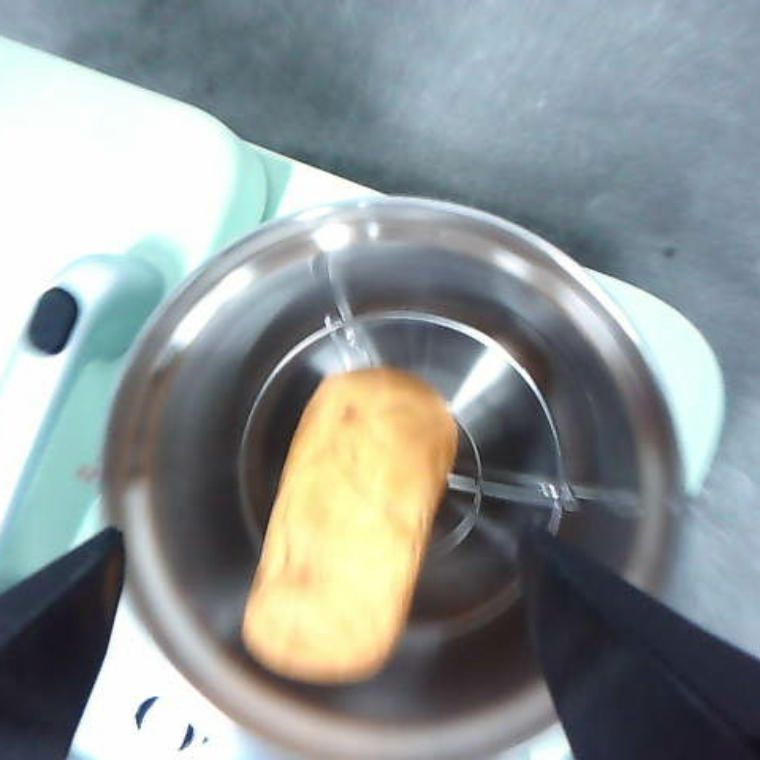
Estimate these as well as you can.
The oblong orange-brown potato located at <350, 520>, left or right of the fingertips, and how much (m)?
0.007 m right
The oblong orange-brown potato located at <350, 520> — how far ahead of the fingertips along the approach axis (m)?
0.060 m
